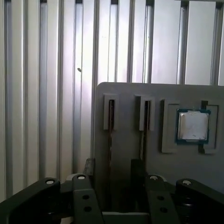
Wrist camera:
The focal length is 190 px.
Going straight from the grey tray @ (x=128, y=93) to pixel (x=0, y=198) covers one hundred ninety-six millimetres.
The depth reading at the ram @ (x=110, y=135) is two hundred three millimetres.
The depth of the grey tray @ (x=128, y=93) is two hundred five millimetres.
